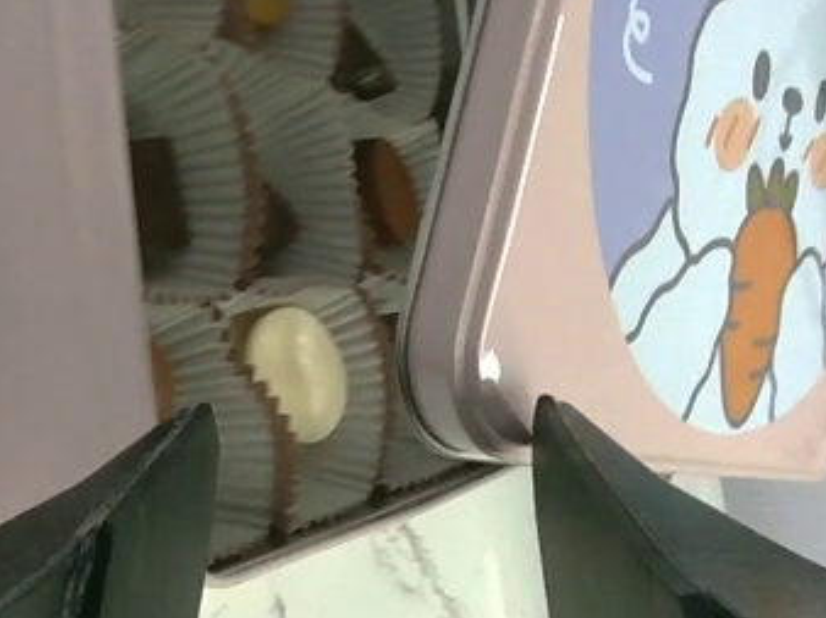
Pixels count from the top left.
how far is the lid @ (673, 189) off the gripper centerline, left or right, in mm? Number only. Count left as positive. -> -54
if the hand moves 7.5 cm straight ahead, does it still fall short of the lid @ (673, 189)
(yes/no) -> no
